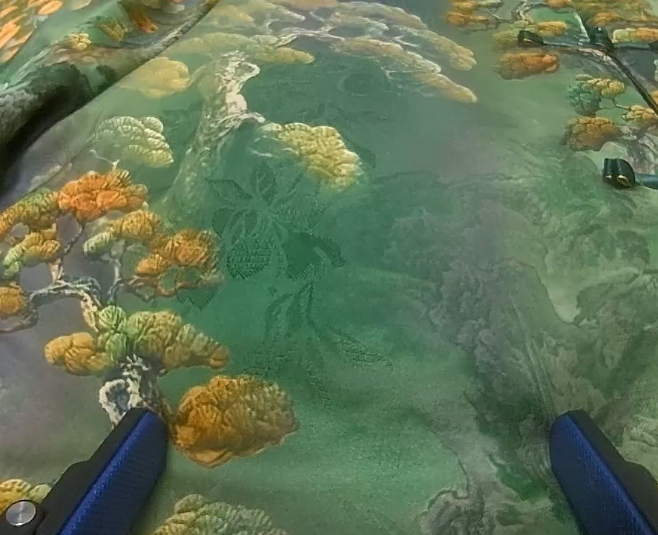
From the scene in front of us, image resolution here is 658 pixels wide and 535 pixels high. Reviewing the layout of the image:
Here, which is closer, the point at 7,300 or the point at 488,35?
the point at 7,300

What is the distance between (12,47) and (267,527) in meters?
0.51

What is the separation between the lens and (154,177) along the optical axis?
0.15 metres

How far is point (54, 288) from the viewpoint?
12.8 centimetres

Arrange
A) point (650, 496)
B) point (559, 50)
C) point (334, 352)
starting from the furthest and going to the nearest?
1. point (559, 50)
2. point (334, 352)
3. point (650, 496)

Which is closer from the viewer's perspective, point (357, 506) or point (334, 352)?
point (357, 506)

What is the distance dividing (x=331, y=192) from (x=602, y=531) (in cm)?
11.2

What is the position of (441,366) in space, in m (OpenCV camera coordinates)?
(0.026, 0.023, 0.103)

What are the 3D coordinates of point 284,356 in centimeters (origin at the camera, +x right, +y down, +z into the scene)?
(-1.1, 2.1, 11.0)

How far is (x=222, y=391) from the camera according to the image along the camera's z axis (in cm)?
10.6

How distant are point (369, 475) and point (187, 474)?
42 millimetres

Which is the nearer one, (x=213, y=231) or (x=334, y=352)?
(x=334, y=352)

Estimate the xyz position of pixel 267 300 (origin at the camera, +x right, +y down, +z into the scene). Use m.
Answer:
(-0.016, 0.008, 0.118)

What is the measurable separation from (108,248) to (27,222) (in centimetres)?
4.4

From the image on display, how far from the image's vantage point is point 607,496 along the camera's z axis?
0.07m

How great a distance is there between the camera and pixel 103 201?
0.14m

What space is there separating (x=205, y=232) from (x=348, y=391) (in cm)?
6.3

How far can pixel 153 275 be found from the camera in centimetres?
12.6

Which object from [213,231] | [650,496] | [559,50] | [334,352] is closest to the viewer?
[650,496]

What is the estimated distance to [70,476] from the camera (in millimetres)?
76

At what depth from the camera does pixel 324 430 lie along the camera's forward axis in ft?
0.32

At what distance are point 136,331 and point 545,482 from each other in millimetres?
109

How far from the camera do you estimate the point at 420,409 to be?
9.9 cm
